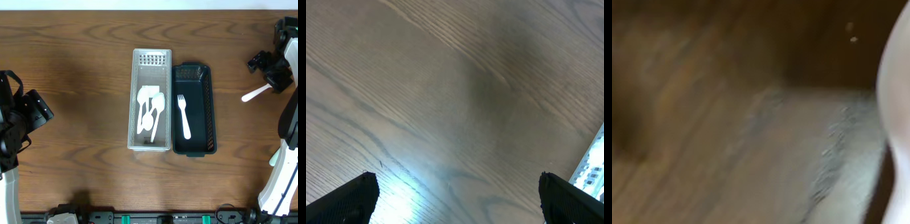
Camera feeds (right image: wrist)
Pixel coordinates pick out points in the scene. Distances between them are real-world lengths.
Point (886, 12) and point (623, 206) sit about 91 mm from each other.
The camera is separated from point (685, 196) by 126 mm.
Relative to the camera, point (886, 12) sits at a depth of 98 mm.
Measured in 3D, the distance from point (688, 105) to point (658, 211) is 35 mm.
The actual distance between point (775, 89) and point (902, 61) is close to 32 mm.
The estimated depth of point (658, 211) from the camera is 130 mm.
